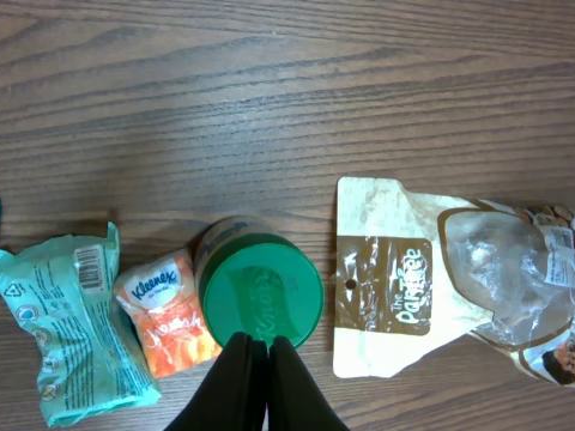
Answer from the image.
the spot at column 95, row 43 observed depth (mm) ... 235
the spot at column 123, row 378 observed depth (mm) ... 241
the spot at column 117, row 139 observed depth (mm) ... 247
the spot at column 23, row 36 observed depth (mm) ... 223
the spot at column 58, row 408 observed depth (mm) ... 231
